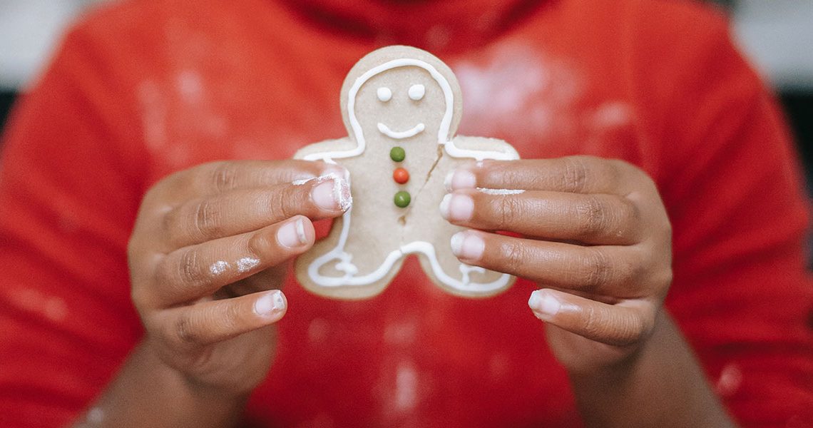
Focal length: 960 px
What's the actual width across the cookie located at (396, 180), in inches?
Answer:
3.2 inches wide.
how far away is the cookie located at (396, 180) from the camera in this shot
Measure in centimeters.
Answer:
36.0 centimeters.
